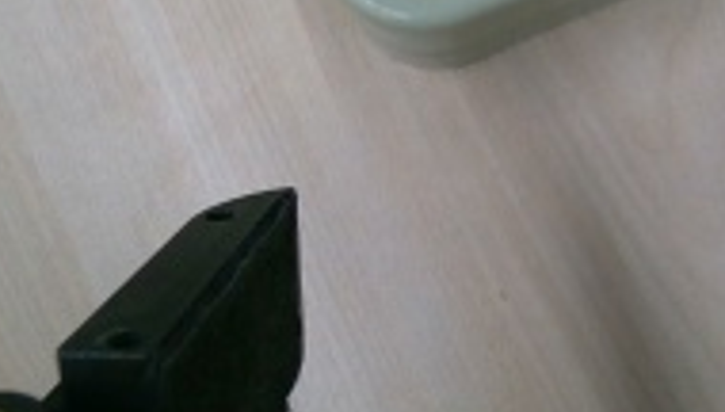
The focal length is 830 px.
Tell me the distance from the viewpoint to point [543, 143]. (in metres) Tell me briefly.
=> Point [543, 143] appears at a camera distance of 0.175 metres.
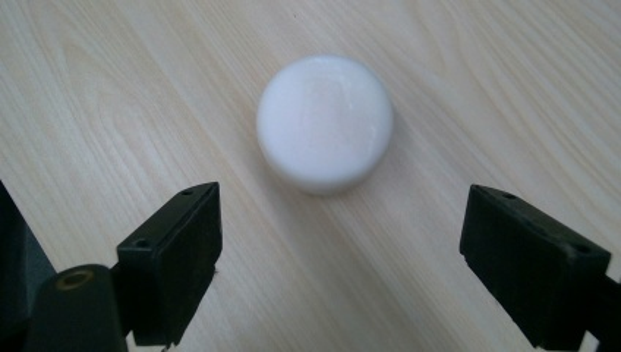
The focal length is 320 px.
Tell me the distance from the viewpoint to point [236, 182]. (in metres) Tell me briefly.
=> Point [236, 182] appears at a camera distance of 0.177 metres.
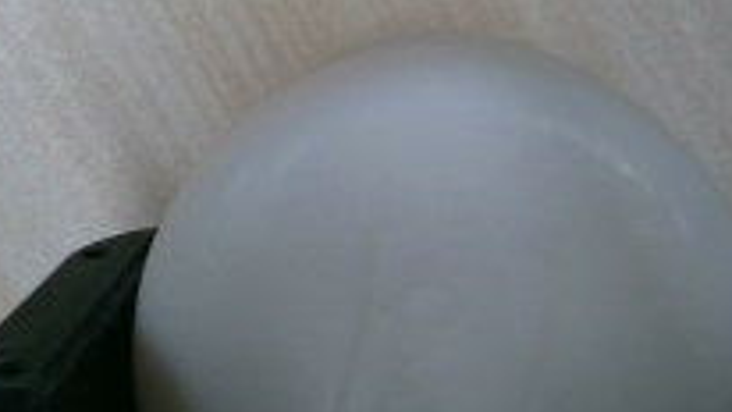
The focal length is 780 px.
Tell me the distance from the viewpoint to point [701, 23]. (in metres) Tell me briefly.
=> Point [701, 23] appears at a camera distance of 0.104 metres.
